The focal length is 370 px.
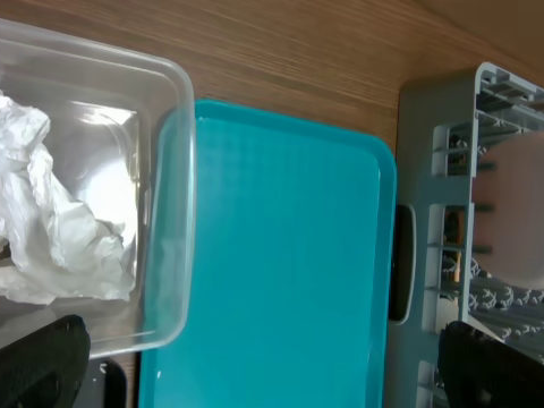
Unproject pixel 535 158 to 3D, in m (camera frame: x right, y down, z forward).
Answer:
(0.289, -0.050, 0.406)

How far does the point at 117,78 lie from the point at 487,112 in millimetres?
510

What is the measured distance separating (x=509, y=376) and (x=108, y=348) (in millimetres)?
224

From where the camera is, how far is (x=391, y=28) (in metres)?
0.490

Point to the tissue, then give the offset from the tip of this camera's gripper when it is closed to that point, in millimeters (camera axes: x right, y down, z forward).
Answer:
(27, 228), offset (-165, -17, 152)

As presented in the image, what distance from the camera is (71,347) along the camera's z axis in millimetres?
87

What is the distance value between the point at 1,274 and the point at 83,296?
0.053m

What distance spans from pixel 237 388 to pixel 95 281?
0.199 m

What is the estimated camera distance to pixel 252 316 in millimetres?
389

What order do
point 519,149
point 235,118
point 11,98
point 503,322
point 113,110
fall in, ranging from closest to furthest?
point 11,98 → point 113,110 → point 235,118 → point 519,149 → point 503,322

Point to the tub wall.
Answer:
(168, 228)

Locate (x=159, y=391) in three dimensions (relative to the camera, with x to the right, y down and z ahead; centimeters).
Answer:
(-10.5, 17.5, 34.0)

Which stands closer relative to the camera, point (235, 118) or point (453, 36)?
point (235, 118)

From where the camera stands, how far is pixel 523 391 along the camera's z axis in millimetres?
67

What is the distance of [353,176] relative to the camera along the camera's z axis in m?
0.456

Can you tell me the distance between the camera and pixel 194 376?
357 mm

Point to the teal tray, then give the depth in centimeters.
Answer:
(287,261), 41.0 centimeters

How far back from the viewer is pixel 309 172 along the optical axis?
1.389 ft

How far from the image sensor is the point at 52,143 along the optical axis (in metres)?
0.288

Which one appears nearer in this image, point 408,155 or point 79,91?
point 79,91
